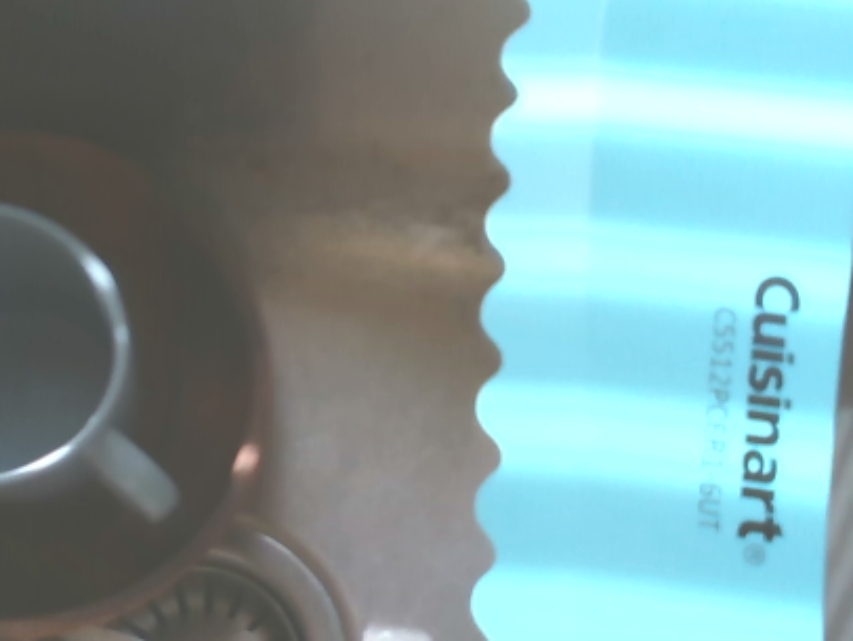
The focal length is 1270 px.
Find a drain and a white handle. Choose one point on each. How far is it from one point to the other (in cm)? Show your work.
Drain: at (217, 616), depth ≈ 48.5 cm
White handle: at (122, 467), depth ≈ 38.6 cm
Offset in the image plane ≈ 6.4 cm
Depth offset = 48.5 - 38.6 = 9.9 cm
Total distance = √(offset in the image plane² + depth offset²) = √(6.4² + 9.9²) = 11.8 cm
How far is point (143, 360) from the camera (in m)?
0.457
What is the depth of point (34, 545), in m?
0.437
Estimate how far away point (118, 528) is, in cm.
44.1
